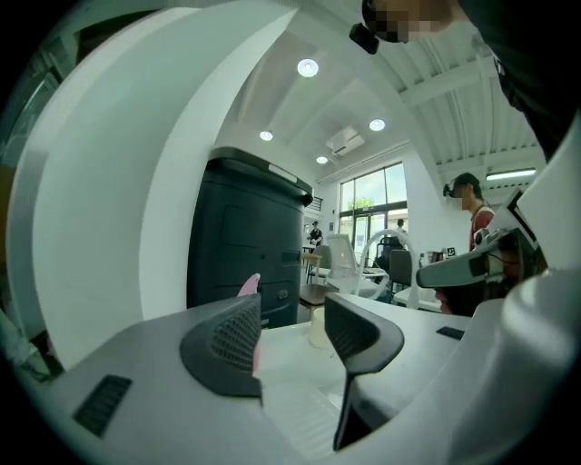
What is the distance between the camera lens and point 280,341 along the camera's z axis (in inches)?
12.01

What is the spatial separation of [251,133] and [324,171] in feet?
12.685

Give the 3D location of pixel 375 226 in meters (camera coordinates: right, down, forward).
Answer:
(3.297, -0.171, 4.838)

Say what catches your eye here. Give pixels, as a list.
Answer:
- pink spray bottle [249,286]

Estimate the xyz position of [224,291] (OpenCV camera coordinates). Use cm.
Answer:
(-21.1, 19.6, 39.5)

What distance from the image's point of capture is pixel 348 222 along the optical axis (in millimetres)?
5980

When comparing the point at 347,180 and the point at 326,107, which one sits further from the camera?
the point at 347,180

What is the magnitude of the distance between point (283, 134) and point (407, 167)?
4.738m

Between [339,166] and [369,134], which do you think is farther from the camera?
[339,166]

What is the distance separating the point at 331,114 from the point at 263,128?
2656 millimetres

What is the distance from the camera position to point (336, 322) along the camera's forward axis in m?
0.088

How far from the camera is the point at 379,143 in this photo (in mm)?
4021

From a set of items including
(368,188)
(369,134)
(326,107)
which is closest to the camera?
(326,107)

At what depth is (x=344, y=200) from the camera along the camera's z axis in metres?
6.240

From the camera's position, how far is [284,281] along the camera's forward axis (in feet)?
1.831

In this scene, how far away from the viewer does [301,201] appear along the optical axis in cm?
65.9

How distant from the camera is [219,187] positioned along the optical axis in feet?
1.311

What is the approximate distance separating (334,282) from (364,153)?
5.536 meters
